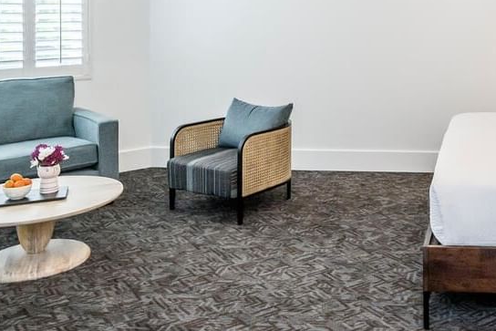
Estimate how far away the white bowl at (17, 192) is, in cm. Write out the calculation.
Endpoints: (2, 191), (32, 188)
Real size ≈ 18.0 cm
Apparent size = √((32 − 2)² + (191 − 188)²) = 30 px
Focal length ≈ 670 px
Depth = focal length × real size / apparent size = 670 × 18.0 / 30 = 402.0 cm
